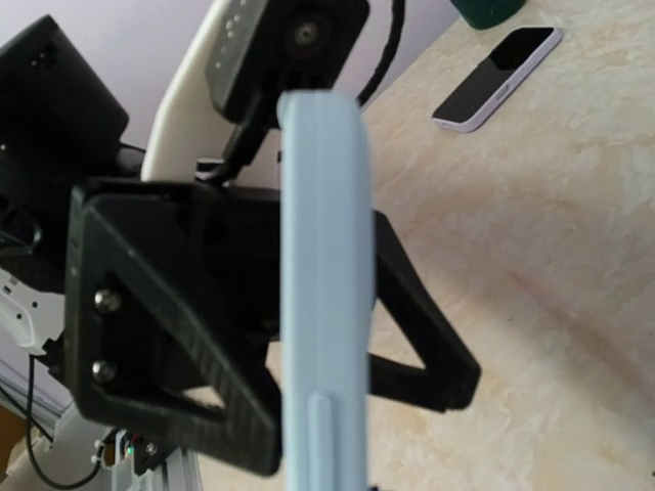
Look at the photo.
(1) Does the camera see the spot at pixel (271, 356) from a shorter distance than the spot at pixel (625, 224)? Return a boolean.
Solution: False
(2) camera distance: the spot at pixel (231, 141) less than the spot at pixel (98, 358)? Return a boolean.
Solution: False
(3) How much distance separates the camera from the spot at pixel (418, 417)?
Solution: 0.316 m.
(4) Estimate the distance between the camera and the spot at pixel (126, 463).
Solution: 0.523 m.
